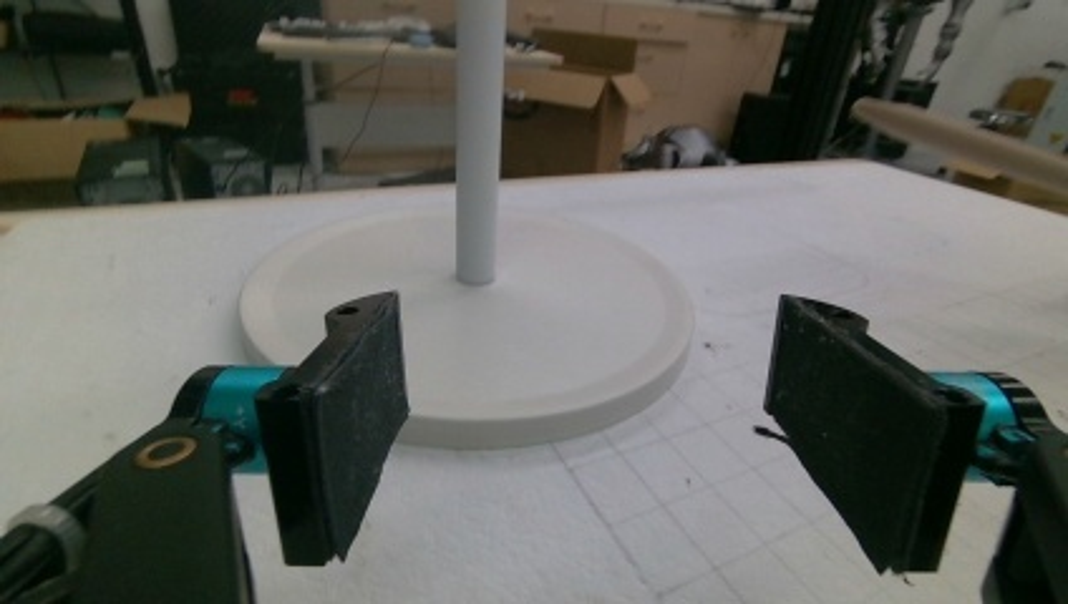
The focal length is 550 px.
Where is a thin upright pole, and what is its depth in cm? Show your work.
Pixel: (479, 139)
Endpoints: (457, 143), (499, 143)
Apparent size = 499 - 457 = 42 px
True size ~ 1.8 cm
Distance from the camera = focal length * true size / apparent size = 550 * 1.8 / 42 = 23.6 cm
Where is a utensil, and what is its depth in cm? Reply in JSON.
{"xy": [971, 139], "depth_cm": 26.2}
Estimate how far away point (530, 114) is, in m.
2.414
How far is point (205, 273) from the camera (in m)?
0.280
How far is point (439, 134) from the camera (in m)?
2.028
